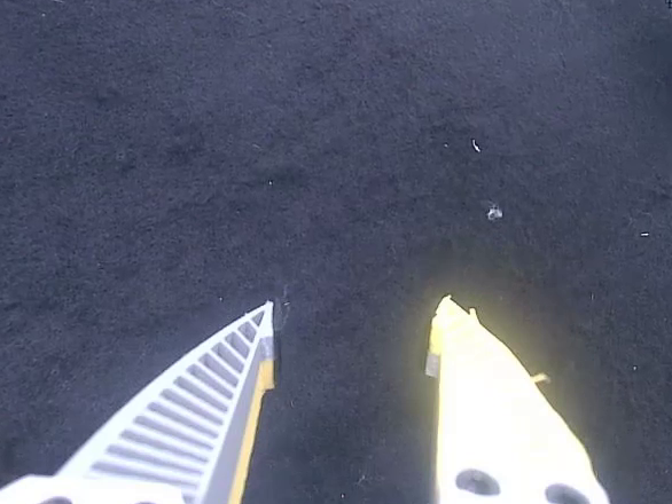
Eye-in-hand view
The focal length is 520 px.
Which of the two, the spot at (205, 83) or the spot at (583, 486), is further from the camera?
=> the spot at (205, 83)
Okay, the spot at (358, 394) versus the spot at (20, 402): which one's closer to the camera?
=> the spot at (20, 402)
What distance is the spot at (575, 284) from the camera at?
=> approximately 27.4 centimetres
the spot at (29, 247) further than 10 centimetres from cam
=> yes
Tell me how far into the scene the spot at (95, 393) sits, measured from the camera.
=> approximately 18.4 centimetres
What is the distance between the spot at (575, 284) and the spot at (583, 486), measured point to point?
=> approximately 21.6 centimetres
